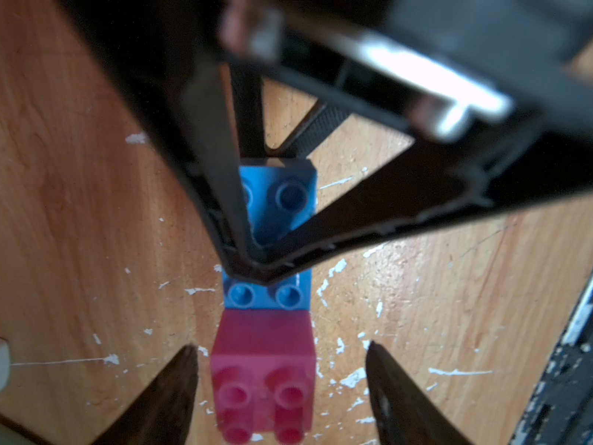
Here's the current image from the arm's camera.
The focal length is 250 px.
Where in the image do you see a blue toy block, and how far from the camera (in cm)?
<267, 308>, 9 cm
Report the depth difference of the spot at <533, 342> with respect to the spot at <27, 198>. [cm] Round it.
roughly 5 cm
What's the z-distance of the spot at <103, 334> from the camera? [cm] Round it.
roughly 19 cm
